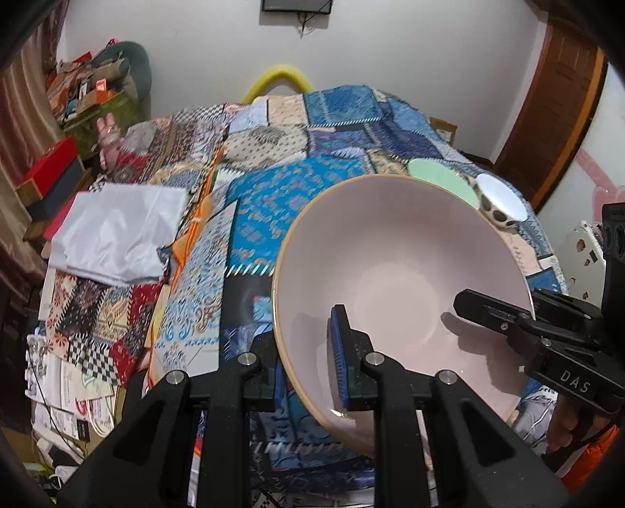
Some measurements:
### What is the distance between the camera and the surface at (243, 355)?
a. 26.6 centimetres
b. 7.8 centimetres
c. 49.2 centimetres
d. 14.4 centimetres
b

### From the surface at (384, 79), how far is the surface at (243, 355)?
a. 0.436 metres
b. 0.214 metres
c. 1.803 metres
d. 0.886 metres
c

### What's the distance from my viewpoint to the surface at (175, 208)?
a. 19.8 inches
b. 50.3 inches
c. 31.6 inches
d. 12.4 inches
a

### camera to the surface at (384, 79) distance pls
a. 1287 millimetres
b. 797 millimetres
a

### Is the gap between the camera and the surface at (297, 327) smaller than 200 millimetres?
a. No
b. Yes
b

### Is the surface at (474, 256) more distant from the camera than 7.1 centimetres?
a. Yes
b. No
a

